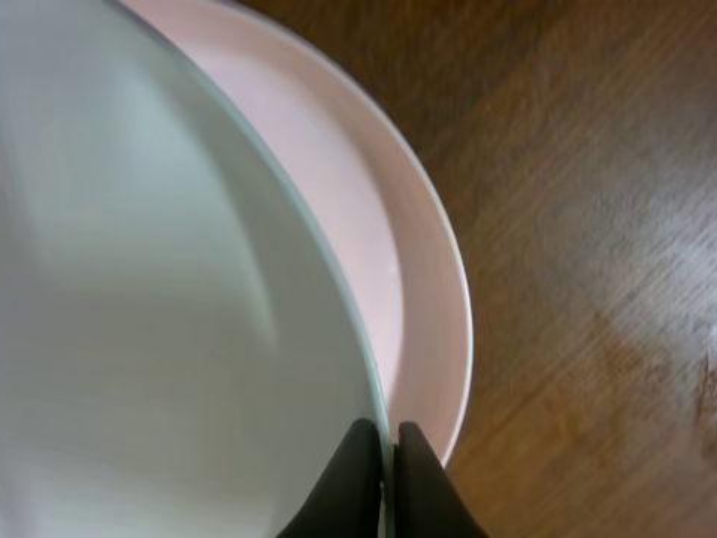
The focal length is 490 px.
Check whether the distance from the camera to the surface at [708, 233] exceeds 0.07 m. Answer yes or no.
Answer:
yes
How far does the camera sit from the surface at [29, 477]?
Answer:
0.143 m
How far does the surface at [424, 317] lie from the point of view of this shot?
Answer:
0.156 m
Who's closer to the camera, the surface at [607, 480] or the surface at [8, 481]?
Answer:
the surface at [8, 481]
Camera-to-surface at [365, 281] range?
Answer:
0.156 m
